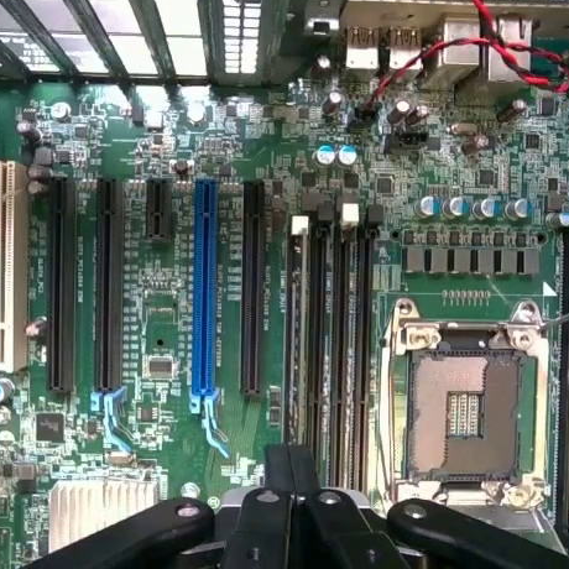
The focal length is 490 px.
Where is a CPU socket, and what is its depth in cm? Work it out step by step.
Position in the image: (464, 412)
Opposite edges: (380, 402), (548, 405)
Size in the image = √((548 - 380)² + (405 - 402)²) = 168 px
Actual size ≈ 7.7 cm
Depth = focal length · actual size / size in the image = 490 · 7.7 / 168 = 22.5 cm
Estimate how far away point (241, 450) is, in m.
0.215
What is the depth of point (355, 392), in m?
0.215
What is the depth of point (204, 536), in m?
0.091
